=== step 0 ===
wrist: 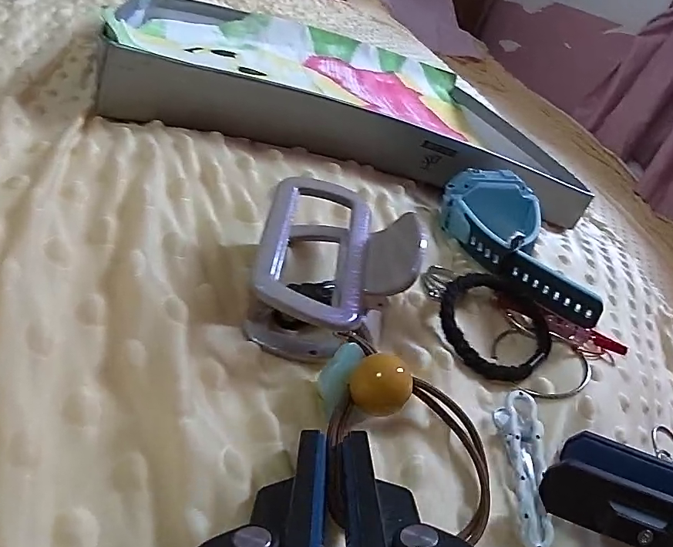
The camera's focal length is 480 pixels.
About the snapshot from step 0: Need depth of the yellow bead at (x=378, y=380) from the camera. approximately 12.9cm
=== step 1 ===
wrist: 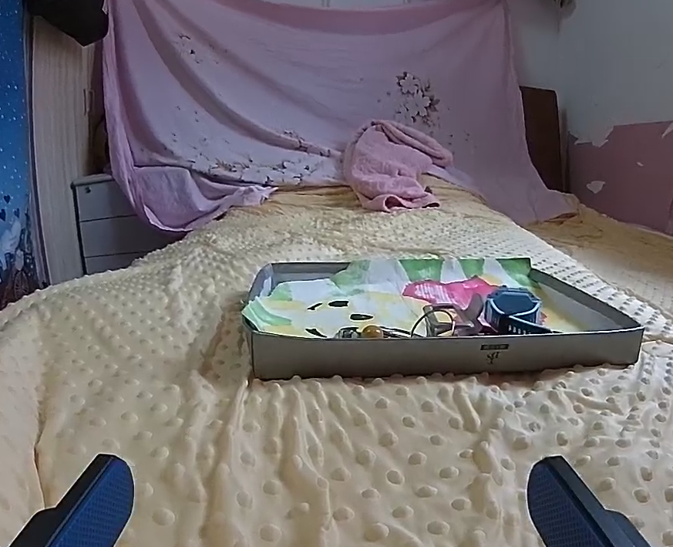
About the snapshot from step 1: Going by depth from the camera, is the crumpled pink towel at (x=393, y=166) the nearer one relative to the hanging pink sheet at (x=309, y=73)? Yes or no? yes
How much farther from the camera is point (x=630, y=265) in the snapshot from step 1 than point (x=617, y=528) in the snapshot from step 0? 87.0cm
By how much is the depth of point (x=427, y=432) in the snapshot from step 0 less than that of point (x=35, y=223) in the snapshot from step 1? 106.6cm
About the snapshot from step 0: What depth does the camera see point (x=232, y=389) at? approximately 12.5cm
